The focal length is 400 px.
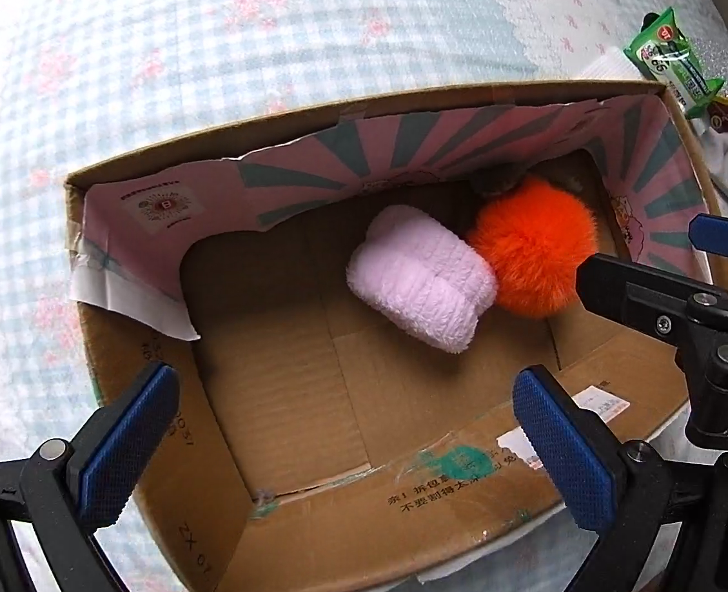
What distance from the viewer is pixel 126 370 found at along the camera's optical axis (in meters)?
0.13

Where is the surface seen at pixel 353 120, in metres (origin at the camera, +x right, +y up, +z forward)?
(-0.003, 0.064, 0.136)

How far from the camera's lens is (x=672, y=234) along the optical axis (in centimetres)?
20.0

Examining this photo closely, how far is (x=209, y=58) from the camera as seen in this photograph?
21.7 centimetres

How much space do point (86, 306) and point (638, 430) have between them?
0.23m

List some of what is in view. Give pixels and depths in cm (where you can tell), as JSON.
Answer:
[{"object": "open cardboard box", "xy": [167, 472], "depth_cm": 12.9}, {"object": "orange fur pom-pom", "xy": [535, 246], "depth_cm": 18.2}, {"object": "green wet-wipe packet", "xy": [670, 59]}, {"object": "bedspread", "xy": [219, 20], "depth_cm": 21.9}, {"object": "rolled pink fluffy cloth", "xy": [422, 288], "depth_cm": 18.5}]

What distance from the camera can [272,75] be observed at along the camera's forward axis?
0.733 feet

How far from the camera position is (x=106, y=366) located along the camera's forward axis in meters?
0.11

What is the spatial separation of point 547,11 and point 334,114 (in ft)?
0.95

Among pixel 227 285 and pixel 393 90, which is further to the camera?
pixel 393 90

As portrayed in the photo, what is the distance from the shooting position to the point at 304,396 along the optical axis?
0.703 feet

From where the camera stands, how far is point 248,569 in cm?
13.2

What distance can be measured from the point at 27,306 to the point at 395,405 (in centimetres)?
24.5

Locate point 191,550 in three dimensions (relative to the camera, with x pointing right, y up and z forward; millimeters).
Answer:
(-63, -99, 119)

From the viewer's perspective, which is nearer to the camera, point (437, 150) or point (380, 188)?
point (437, 150)

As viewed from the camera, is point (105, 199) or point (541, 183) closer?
point (105, 199)

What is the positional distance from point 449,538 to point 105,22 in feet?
1.28

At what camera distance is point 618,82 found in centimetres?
15.4
